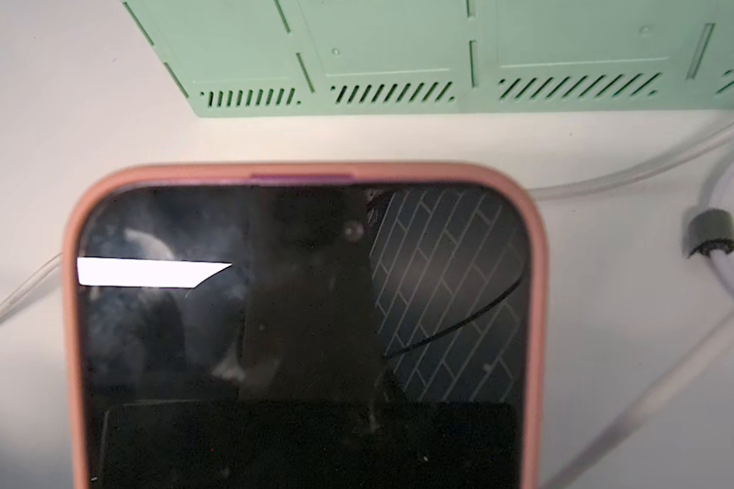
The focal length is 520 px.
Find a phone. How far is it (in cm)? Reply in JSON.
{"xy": [307, 311], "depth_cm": 8.2}
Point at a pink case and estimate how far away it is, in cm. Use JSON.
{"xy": [416, 172], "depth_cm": 7.9}
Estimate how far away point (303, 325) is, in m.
0.082
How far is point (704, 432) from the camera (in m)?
0.171
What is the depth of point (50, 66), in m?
0.405
